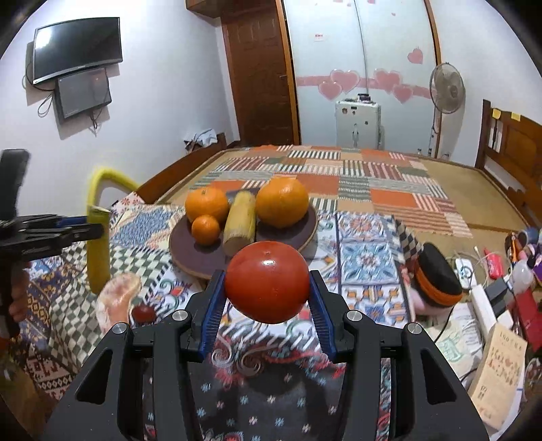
The range from the camera to pixel (368,250) is 22.7 centimetres.
Between the plate at pixel (203,258) and pixel (320,135), the object deeper in the scene is pixel (320,135).
The z-distance from the camera to pixel (282,49) is 186.9 centimetres.
The camera is separated from pixel (124,141) by 118.6 centimetres.
Out of pixel (419,270) and pixel (391,200), closest to the camera is pixel (419,270).
From the viewpoint of this photo, pixel (348,143) is 155.2 centimetres away.
The vector from pixel (282,49) to the plate at pixel (203,258) has a length of 272.8 centimetres.
